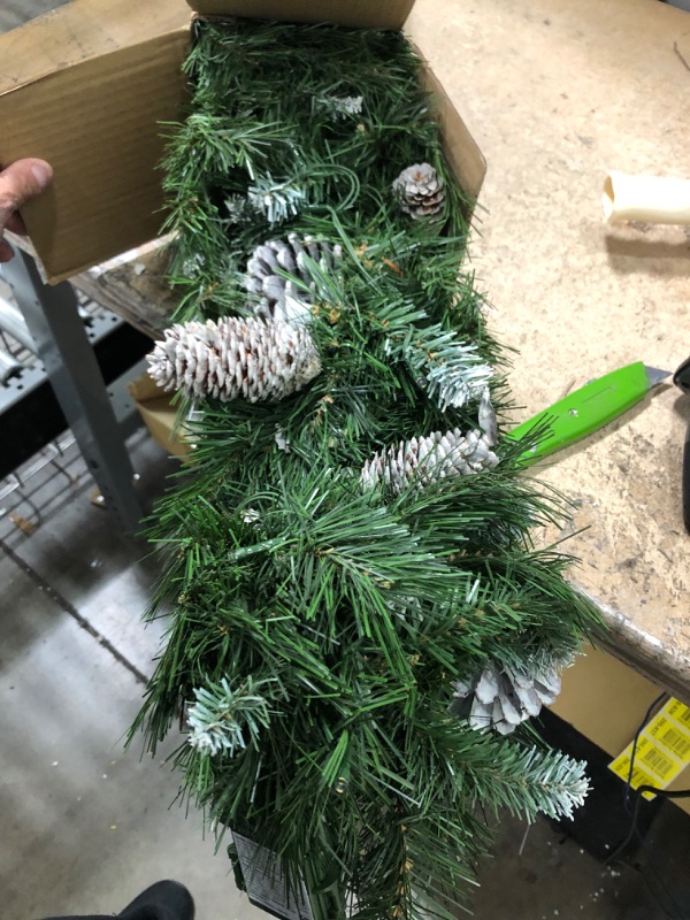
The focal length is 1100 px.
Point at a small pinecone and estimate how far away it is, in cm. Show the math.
Position in the image: (234, 360)
Edges: (148, 360), (319, 360)
Size in the image = 319 − 148 = 171 px
Physical size ≈ 10.9 cm
Distance from the camera = focal length × physical size / size in the image = 1100 × 10.9 / 171 = 70.1 cm
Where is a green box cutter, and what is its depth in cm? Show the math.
Position in the image: (587, 409)
Edges: (520, 458), (666, 370)
Size in the image = √((666 − 520)² + (458 − 370)²) = 170 px
Physical size ≈ 13.3 cm
Distance from the camera = focal length × physical size / size in the image = 1100 × 13.3 / 170 = 86.1 cm
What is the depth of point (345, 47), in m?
0.825
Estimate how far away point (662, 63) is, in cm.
111.1
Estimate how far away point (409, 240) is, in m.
0.790
